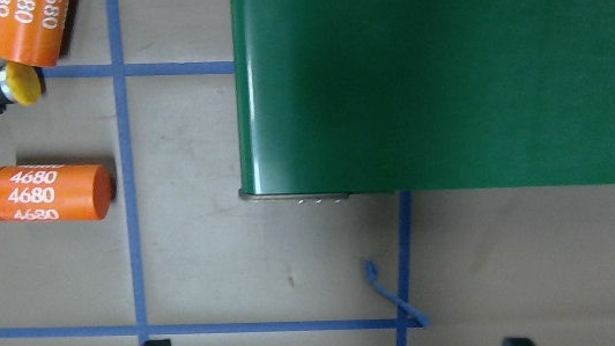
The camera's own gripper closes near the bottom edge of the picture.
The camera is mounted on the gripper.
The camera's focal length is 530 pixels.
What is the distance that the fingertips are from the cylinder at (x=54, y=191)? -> 13.0 inches.
